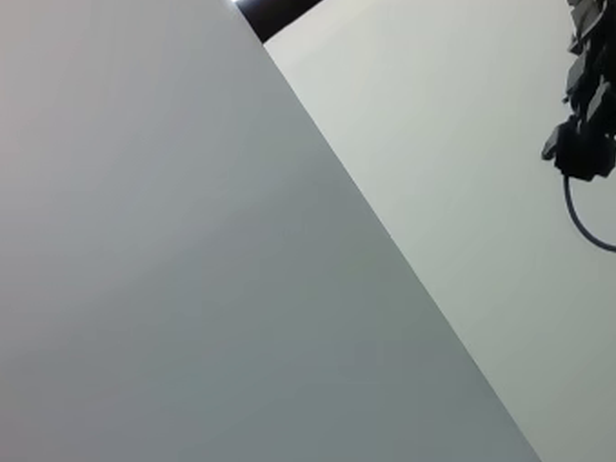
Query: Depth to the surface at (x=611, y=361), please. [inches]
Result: Depth: 59.0 in.
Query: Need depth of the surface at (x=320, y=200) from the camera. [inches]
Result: Approximately 33.8 in.
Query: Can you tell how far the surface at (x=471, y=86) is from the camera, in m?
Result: That's 1.651 m.
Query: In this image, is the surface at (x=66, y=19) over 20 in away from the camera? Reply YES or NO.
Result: YES
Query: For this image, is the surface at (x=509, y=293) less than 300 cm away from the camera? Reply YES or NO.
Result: YES
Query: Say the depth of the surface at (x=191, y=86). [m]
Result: 0.905 m or so.
